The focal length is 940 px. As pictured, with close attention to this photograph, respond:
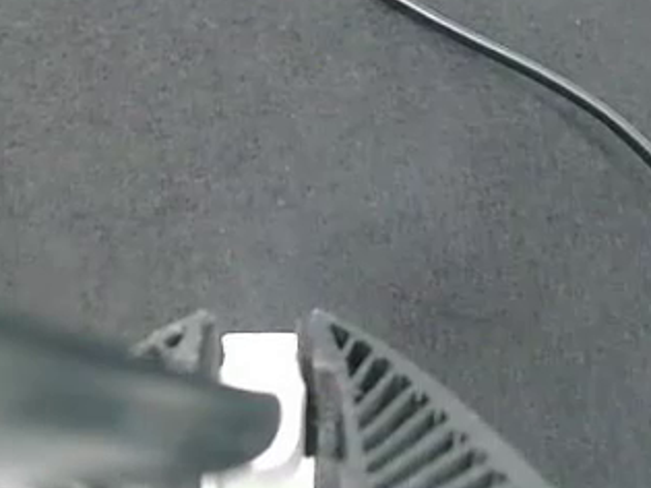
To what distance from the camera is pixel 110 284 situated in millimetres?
210

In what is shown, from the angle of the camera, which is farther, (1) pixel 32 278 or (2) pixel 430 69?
(2) pixel 430 69

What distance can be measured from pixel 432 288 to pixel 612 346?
0.05 metres

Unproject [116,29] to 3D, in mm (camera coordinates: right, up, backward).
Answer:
(-51, 52, -229)

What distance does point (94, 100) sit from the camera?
0.22 meters

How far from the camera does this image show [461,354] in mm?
221

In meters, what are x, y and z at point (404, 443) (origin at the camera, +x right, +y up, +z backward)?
(0.009, -0.022, -0.105)

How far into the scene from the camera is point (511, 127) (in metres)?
0.24

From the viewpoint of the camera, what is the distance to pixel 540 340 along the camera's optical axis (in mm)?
226

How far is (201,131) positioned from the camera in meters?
0.23

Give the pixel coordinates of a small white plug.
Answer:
[259, 468]

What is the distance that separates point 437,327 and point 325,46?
0.08 m

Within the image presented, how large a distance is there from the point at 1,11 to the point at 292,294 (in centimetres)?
9.8

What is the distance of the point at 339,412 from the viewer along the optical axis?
0.11m

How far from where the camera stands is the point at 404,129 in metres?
0.24

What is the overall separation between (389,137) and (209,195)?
48 millimetres
